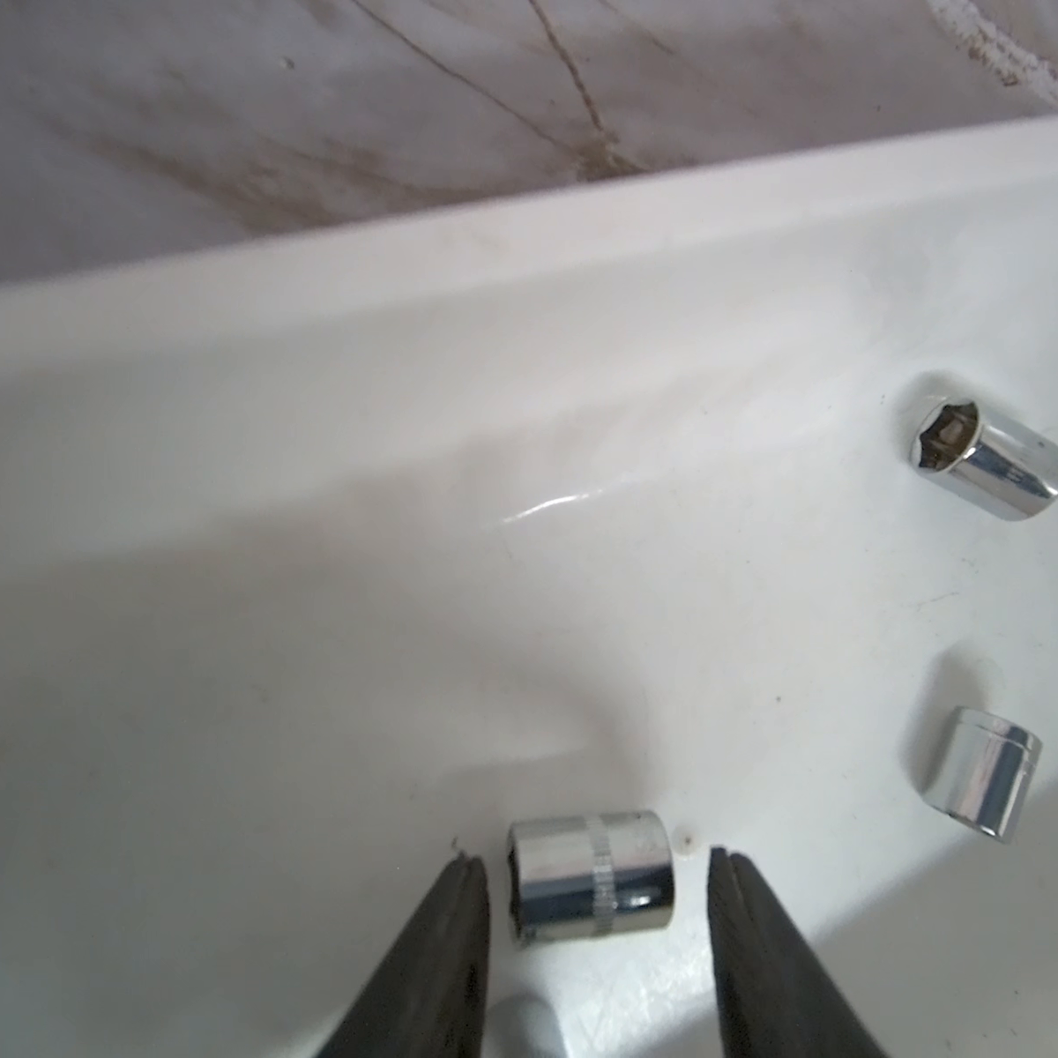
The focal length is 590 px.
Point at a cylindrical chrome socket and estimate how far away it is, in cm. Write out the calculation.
Pixel: (591, 865)
Edges: (511, 884), (671, 866)
Size in the image = sqrt((671 - 511)^2 + (884 - 866)^2) = 161 px
Actual size: about 2.6 cm
Depth = focal length * actual size / size in the image = 590 * 2.6 / 161 = 9.5 cm
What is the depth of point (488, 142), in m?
0.110
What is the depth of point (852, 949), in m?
0.123
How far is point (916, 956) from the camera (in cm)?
12.7
